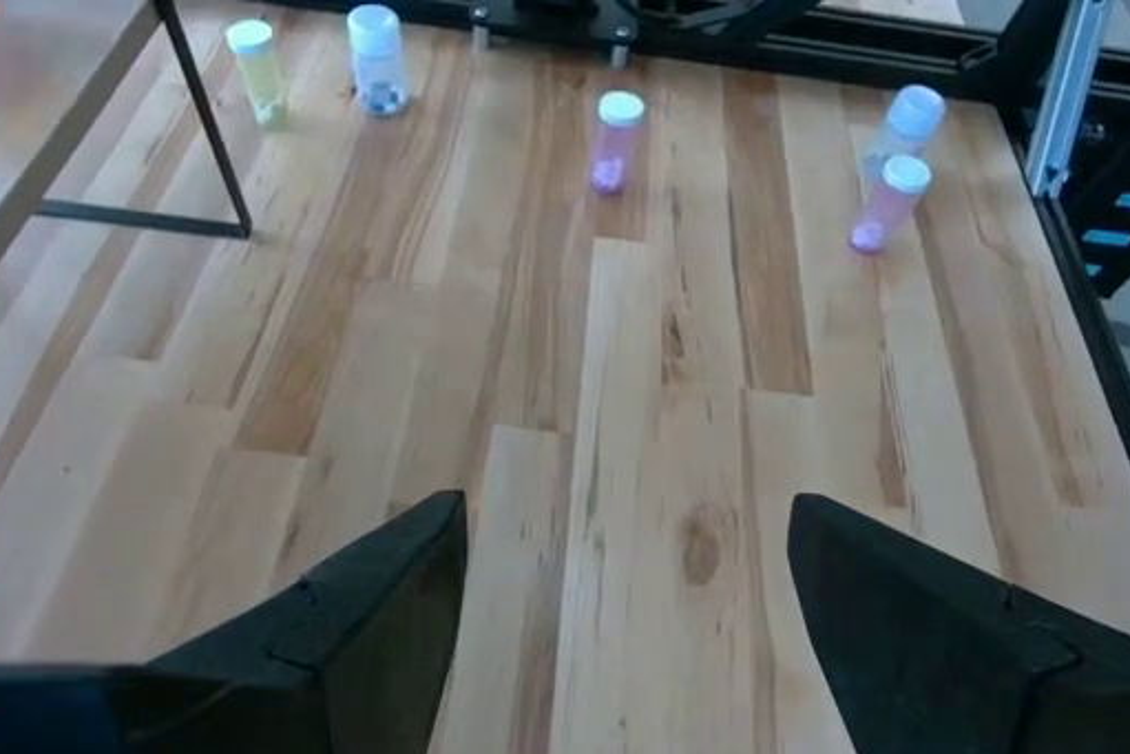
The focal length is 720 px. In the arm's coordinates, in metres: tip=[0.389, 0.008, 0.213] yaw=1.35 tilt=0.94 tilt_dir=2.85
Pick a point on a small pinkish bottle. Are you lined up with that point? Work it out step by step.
Small pinkish bottle: pixel (905, 180)
Spot straight below the gripper: (554, 752)
Offset right in the picture ~ 0.198 m
Offset up in the picture ~ 0.298 m
Picture right, in the arm's axes = (cos(yaw), sin(yaw)) = (cos(1.35), sin(1.35)) = (0.219, 0.976)
Picture up, in the arm's axes = (-sin(yaw), cos(yaw)) = (-0.976, 0.219)
Move = offset right * picture right + offset up * picture up = 0.198 * (0.219, 0.976) + 0.298 * (-0.976, 0.219) = (-0.247, 0.259) m
Goal = tip + move = (0.389, 0.008) + (-0.247, 0.259) = (0.142, 0.267) m
Length of the move = sqrt((-0.247)**2 + 0.259**2) = 0.358 m
Lined up (within 0.02 m)? 0.358 >= 0.02, so no
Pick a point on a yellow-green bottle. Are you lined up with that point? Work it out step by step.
Yellow-green bottle: pixel (255, 65)
Spot straight below the gripper: (554, 752)
Offset right in the picture ~ -0.195 m
Offset up in the picture ~ 0.371 m
Picture right, in the arm's axes = (cos(yaw), sin(yaw)) = (cos(1.35), sin(1.35)) = (0.219, 0.976)
Picture up, in the arm's axes = (-sin(yaw), cos(yaw)) = (-0.976, 0.219)
Move = offset right * picture right + offset up * picture up = -0.195 * (0.219, 0.976) + 0.371 * (-0.976, 0.219) = (-0.405, -0.109) m
Goal = tip + move = (0.389, 0.008) + (-0.405, -0.109) = (-0.016, -0.101) m
Length of the move = sqrt((-0.405)**2 + (-0.109)**2) = 0.419 m
Lined up (within 0.02 m)? 0.419 >= 0.02, so no
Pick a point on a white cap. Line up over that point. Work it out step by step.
White cap: pixel (620, 107)
Spot straight below the gripper: (554, 752)
Offset right in the picture ~ 0.028 m
Offset up in the picture ~ 0.339 m
Picture right, in the arm's axes = (cos(yaw), sin(yaw)) = (cos(1.35), sin(1.35)) = (0.219, 0.976)
Picture up, in the arm's axes = (-sin(yaw), cos(yaw)) = (-0.976, 0.219)
Move = offset right * picture right + offset up * picture up = 0.028 * (0.219, 0.976) + 0.339 * (-0.976, 0.219) = (-0.325, 0.102) m
Goal = tip + move = (0.389, 0.008) + (-0.325, 0.102) = (0.064, 0.110) m
Length of the move = sqrt((-0.325)**2 + 0.102**2) = 0.341 m
Already lined up (within 0.02 m)? 0.341 >= 0.02, so no
